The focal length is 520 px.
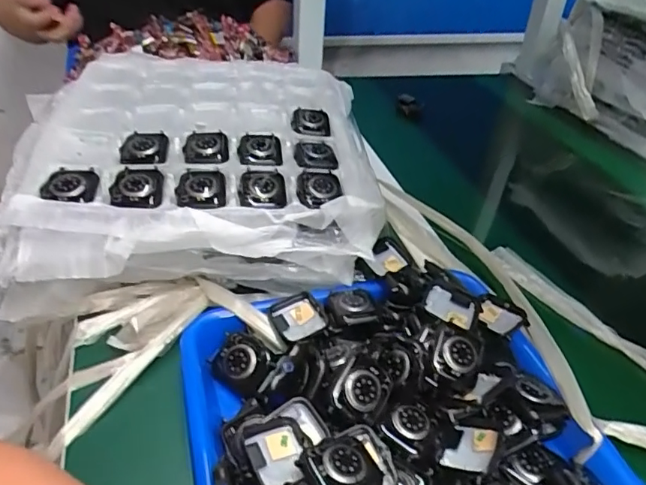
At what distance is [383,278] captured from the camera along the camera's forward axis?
1.409 feet

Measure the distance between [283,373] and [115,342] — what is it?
0.147 meters

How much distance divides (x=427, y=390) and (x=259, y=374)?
0.385ft

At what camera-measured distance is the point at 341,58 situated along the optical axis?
4.821 feet

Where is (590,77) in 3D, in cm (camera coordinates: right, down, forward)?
(39.9, -24.6, 76.4)

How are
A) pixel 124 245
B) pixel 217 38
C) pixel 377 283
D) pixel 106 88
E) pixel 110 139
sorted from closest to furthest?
1. pixel 124 245
2. pixel 377 283
3. pixel 110 139
4. pixel 106 88
5. pixel 217 38

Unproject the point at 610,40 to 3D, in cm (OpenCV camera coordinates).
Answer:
(42.4, -29.7, 75.4)

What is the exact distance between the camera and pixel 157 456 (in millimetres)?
425

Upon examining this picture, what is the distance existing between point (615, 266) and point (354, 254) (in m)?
0.639

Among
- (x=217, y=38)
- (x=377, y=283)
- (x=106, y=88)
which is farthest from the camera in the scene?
(x=217, y=38)

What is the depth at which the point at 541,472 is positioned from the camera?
32.4cm

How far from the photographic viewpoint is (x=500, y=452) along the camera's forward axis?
12.44 inches

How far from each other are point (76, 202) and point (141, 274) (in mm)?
72

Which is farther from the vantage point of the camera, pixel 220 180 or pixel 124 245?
pixel 220 180

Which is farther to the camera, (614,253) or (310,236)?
(614,253)

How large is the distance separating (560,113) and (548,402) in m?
0.621

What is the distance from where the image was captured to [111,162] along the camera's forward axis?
451 mm

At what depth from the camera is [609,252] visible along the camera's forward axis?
0.862m

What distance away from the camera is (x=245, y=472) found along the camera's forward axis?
322 mm

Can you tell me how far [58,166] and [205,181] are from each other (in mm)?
120

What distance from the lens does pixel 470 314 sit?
0.395 m

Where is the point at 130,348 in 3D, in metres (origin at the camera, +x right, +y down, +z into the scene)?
(-0.145, 0.080, 0.403)

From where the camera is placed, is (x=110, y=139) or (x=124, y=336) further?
(x=110, y=139)
